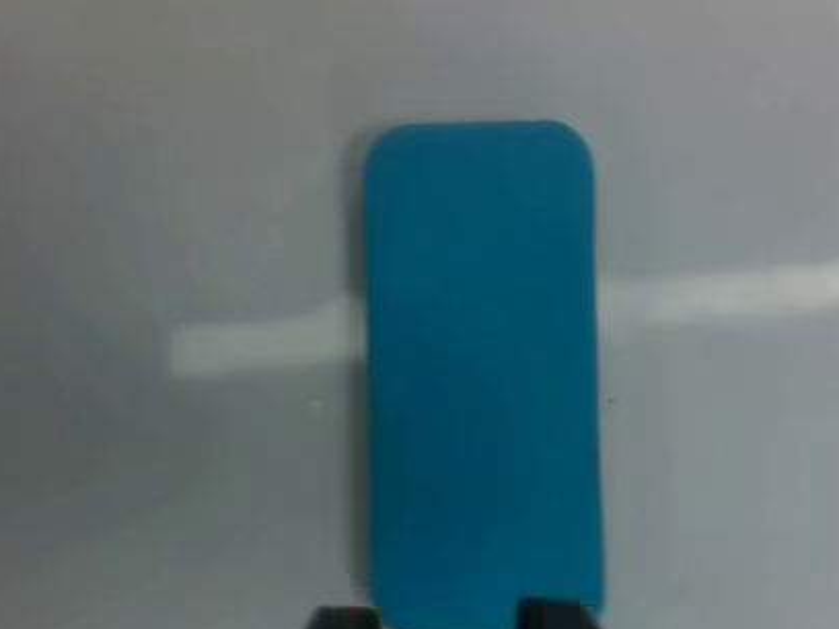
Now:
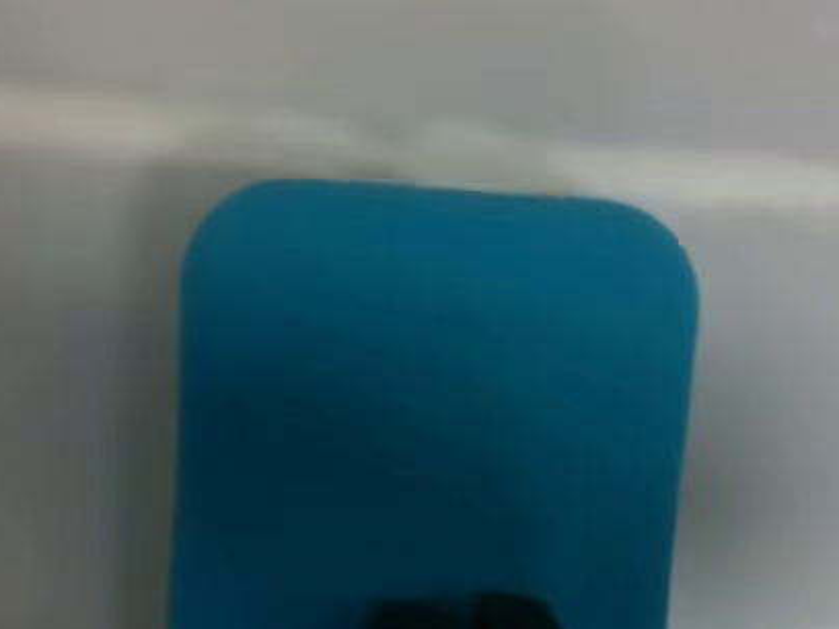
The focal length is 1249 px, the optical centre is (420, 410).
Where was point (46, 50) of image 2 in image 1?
[100, 80]
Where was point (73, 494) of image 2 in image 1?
[132, 261]
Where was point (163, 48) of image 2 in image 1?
[147, 69]
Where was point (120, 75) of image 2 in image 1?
[130, 84]
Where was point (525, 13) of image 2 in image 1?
[296, 24]
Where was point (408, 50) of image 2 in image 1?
[248, 49]
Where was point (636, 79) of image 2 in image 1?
[349, 41]
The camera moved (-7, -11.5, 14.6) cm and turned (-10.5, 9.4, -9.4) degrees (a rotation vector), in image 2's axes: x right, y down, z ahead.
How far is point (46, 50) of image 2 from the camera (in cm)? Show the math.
Same point in image 1: (100, 80)
Lens distortion: small
Without the rotation = (100, 80) rotated by (10.5, -9.4, 9.4) degrees = (-76, -282)
Parallax in y = -282 - 50 = -332 px
Pixels from centre = -282 - 410 = -692 px
Depth = (focal length · move down - pixels from centre · move ahead) / parallax = (1249 · (-11.5) - (-692) · 14.6) / (-332) = (-14363.5 - (-10103.2)) / (-332) = -4260.3 / (-332) = 12.8 cm
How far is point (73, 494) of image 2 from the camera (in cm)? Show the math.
Same point in image 1: (132, 261)
Lens distortion: small
Without the rotation = (132, 261) rotated by (10.5, -9.4, 9.4) degrees = (-61, -62)
Parallax in y = -62 - 494 = -556 px
Pixels from centre = -62 - 410 = -472 px
Depth = (focal length · move down - pixels from centre · move ahead) / parallax = (1249 · (-11.5) - (-472) · 14.6) / (-556) = (-14363.5 - (-6891.2)) / (-556) = -7472.3 / (-556) = 13.4 cm
